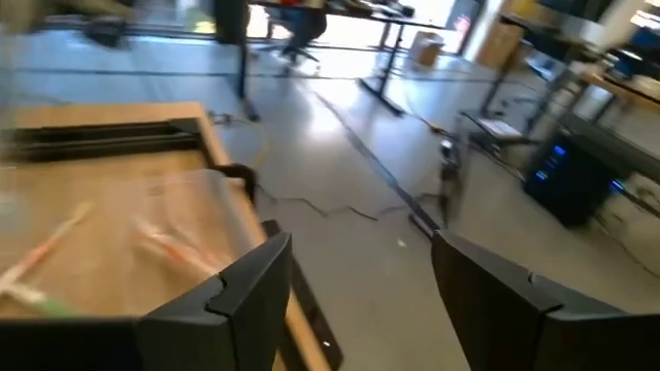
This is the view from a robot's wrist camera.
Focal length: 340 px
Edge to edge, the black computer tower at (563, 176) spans 537 mm.
